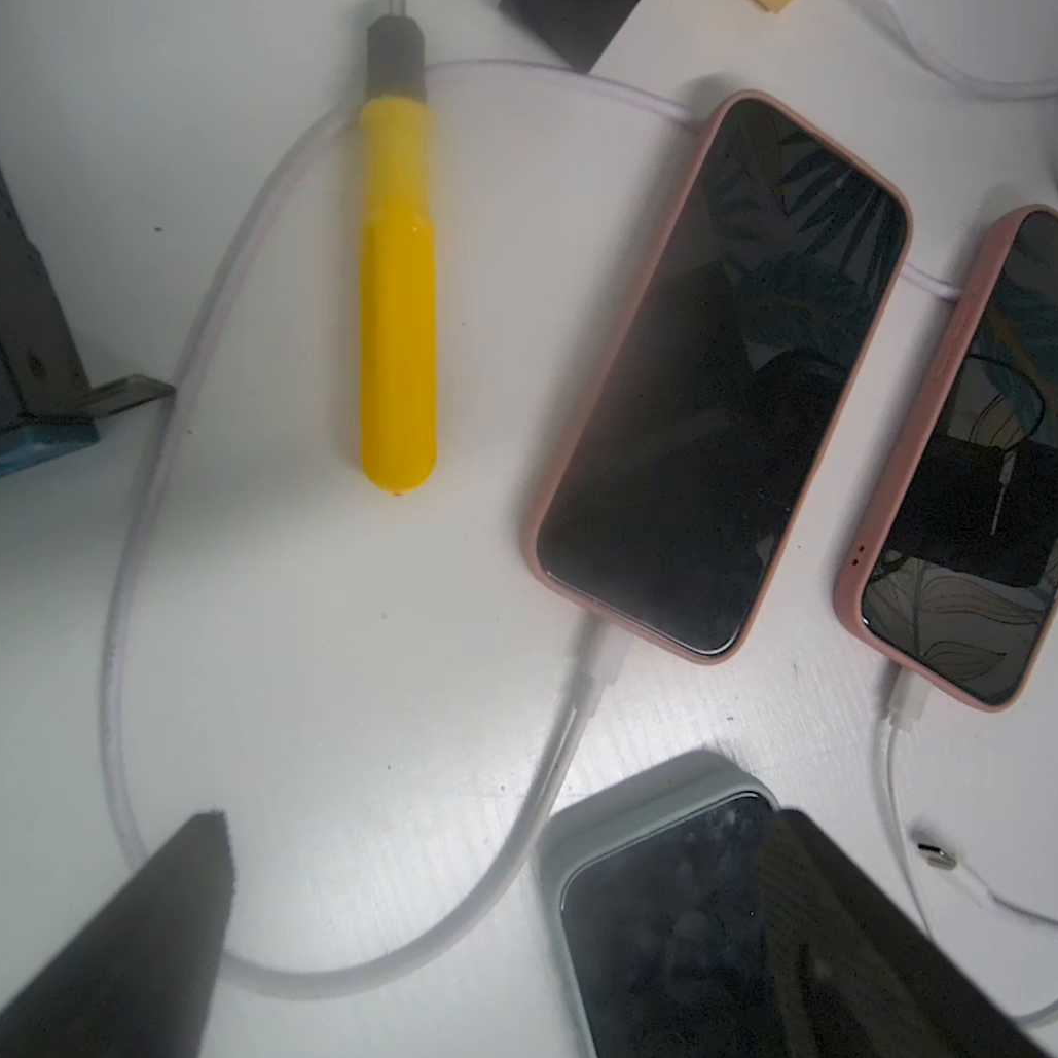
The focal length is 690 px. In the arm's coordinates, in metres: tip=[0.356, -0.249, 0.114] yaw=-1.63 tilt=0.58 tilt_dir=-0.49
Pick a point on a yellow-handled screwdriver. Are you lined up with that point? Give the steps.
Yellow-handled screwdriver: at (395, 267)
Where the gripper would land: (398, 661)
Error right in the image ≈ -0.004 m
Error up in the image ≈ 0.096 m
Image right, in the arm's axes = (cos(yaw), sin(yaw)) = (cos(-1.63), sin(-1.63)) = (-0.059, -0.998)
Image up, in the arm's axes = (-sin(yaw), cos(yaw)) = (0.998, -0.059)
Move = error right × image right + error up × image up = -0.004 × (-0.059, -0.998) + 0.096 × (0.998, -0.059) = (0.096, -0.002) m
Target = tip + move = (0.356, -0.249) + (0.096, -0.002) = (0.452, -0.251) m
Length of the move = √(0.096² + (-0.002)²) = 0.096 m
Lined up (within 0.02 m)? 0.096 ≥ 0.02, so no
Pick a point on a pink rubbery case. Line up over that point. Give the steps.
Pink rubbery case: at (642, 281)
Where the gripper would land: (398, 661)
Error right in the image ≈ 0.066 m
Error up in the image ≈ 0.098 m
Image right, in the arm's axes = (cos(yaw), sin(yaw)) = (cos(-1.63), sin(-1.63)) = (-0.059, -0.998)
Image up, in the arm's axes = (-sin(yaw), cos(yaw)) = (0.998, -0.059)
Move = error right × image right + error up × image up = 0.066 × (-0.059, -0.998) + 0.098 × (0.998, -0.059) = (0.094, -0.072) m
Target = tip + move = (0.356, -0.249) + (0.094, -0.072) = (0.450, -0.321) m
Length of the move = √(0.094² + (-0.072)²) = 0.118 m
Lined up before the move (within 0.02 m)? 0.118 ≥ 0.02, so no
